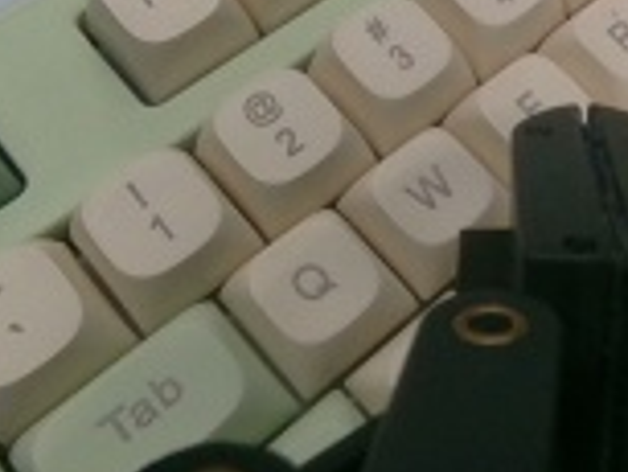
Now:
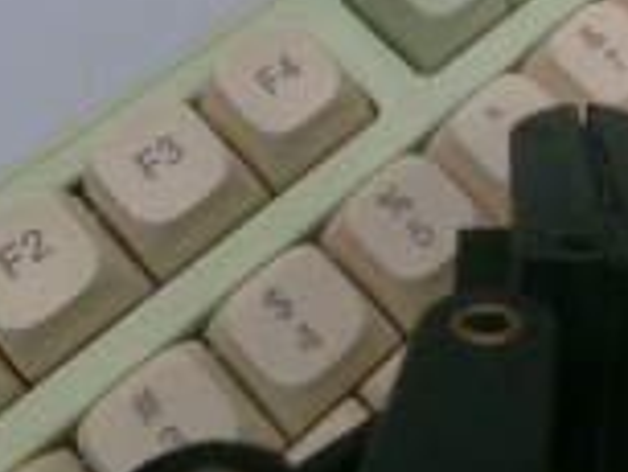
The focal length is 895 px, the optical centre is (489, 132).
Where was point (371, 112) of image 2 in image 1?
out of view
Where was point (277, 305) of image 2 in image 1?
out of view
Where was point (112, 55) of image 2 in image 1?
out of view
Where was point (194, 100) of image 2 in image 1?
out of view
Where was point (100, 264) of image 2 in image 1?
out of view
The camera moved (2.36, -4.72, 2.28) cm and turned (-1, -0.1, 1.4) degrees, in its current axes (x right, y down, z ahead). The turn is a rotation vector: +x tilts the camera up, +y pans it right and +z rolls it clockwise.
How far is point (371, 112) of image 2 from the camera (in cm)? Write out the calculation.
Match in image 1: out of view, so can't triangulate
Depth by eye: about 13.1 cm
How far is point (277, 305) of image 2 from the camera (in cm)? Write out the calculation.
Match in image 1: out of view, so can't triangulate
Depth by eye: about 10.8 cm
